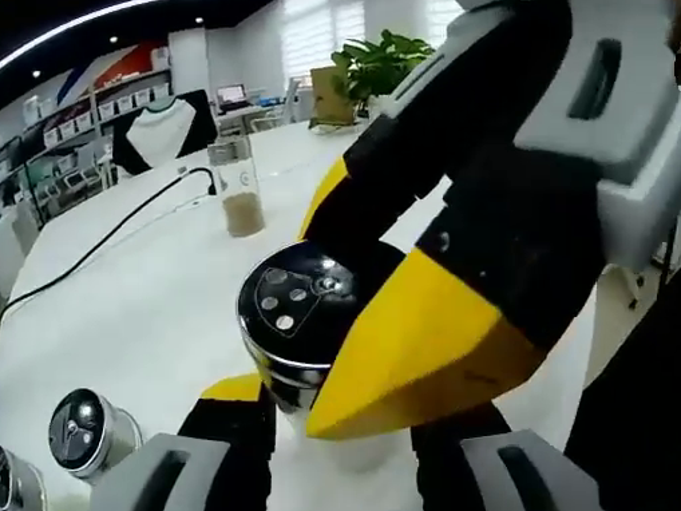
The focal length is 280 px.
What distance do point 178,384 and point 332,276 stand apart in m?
0.177

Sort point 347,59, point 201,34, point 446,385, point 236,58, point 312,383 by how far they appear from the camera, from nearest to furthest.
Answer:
point 446,385 → point 312,383 → point 347,59 → point 201,34 → point 236,58

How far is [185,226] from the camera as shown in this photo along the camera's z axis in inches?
15.37

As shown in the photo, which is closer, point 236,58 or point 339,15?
point 339,15

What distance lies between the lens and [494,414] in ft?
0.226

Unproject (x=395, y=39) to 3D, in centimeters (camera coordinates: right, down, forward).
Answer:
(17.4, -69.5, 69.8)

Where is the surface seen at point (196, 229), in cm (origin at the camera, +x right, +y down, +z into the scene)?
(-21.5, -3.8, 37.8)

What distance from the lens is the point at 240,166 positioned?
0.304 meters

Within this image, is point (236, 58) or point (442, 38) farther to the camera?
point (236, 58)

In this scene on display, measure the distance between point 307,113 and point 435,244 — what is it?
109.52 inches

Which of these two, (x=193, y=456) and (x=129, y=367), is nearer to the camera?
(x=193, y=456)

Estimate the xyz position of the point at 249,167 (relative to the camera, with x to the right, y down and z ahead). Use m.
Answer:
(-0.110, -0.105, 0.317)

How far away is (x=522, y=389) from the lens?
147 millimetres

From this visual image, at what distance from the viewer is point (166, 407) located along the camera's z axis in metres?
0.154

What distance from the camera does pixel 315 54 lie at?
2959 millimetres

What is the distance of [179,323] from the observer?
0.225 metres

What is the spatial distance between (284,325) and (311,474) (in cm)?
11.9

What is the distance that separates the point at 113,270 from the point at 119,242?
0.097 metres

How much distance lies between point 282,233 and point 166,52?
5081 millimetres

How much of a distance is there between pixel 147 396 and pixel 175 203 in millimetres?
415

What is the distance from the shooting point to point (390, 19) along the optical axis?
2028mm

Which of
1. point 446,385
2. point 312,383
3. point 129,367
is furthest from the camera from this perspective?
point 129,367

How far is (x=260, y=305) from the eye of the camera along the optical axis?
7.1cm
